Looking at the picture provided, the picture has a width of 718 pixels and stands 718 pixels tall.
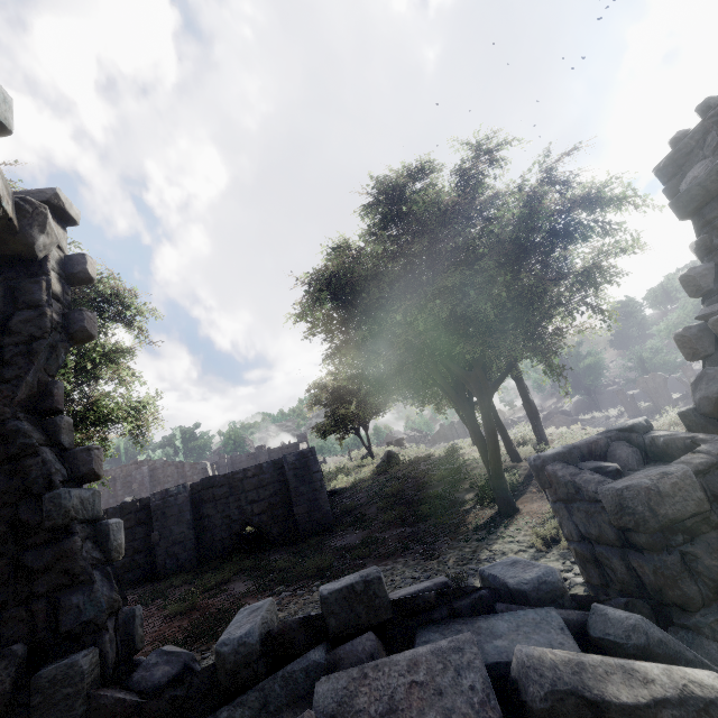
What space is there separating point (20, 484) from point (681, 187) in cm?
926

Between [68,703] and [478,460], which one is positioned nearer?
[68,703]

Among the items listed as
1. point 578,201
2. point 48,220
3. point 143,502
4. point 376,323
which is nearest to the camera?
point 48,220

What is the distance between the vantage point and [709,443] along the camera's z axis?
3477 millimetres

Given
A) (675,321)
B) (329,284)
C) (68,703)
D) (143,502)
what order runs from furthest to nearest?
(675,321) → (143,502) → (329,284) → (68,703)

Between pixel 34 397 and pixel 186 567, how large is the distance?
11.4m

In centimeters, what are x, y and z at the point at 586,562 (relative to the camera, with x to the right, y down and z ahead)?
(248, 223, 393)

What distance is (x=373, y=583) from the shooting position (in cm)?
295

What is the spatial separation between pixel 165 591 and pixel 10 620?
8834 mm

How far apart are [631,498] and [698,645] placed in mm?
1069

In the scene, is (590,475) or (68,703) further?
(590,475)

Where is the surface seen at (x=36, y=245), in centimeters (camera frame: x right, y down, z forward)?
(-365, -129, 406)

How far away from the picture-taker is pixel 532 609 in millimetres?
2818

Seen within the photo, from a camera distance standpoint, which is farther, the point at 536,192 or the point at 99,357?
the point at 99,357

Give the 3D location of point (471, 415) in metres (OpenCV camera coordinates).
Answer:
(3.28, 1.65, 10.44)

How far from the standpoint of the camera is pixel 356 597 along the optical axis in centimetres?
291

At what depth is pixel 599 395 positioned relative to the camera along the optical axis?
72.1 meters

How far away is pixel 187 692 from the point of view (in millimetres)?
2705

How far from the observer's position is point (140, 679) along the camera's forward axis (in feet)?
9.45

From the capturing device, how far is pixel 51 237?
4.19 meters

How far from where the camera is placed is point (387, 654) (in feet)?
9.36

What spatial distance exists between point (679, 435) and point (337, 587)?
3.84 m

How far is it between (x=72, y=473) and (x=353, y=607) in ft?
10.2
